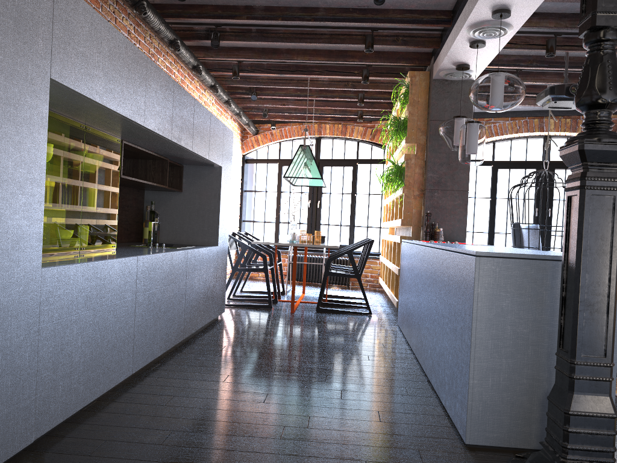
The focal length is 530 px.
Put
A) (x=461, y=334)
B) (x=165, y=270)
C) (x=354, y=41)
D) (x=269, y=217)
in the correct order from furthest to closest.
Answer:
(x=269, y=217) → (x=354, y=41) → (x=165, y=270) → (x=461, y=334)

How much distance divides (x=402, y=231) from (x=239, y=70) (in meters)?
2.94

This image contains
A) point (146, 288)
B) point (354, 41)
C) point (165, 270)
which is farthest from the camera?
point (354, 41)

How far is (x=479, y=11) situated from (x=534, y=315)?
2276 millimetres

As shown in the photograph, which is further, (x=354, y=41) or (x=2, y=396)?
(x=354, y=41)

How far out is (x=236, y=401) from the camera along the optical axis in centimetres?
274

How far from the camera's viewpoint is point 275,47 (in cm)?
545

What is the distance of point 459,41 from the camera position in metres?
4.17

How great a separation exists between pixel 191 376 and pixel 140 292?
0.58m

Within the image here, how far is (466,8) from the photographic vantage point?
12.5 ft

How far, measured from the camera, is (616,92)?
191cm

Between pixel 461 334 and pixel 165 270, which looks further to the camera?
pixel 165 270

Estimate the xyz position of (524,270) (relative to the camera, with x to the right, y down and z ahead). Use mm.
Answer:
(915, 152, 2262)

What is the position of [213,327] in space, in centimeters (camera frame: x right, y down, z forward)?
(-83, 80, 467)

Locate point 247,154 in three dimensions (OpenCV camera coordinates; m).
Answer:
(-1.06, -1.40, 9.28)

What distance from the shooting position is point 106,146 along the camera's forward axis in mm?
3246

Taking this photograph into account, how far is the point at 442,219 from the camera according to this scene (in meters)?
5.20

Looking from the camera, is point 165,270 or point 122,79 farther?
point 165,270

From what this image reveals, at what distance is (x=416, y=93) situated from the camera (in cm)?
536

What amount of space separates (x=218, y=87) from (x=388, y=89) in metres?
2.02

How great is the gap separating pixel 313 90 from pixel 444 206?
8.93 ft

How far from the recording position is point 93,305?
2453 millimetres

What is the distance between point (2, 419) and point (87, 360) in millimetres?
607
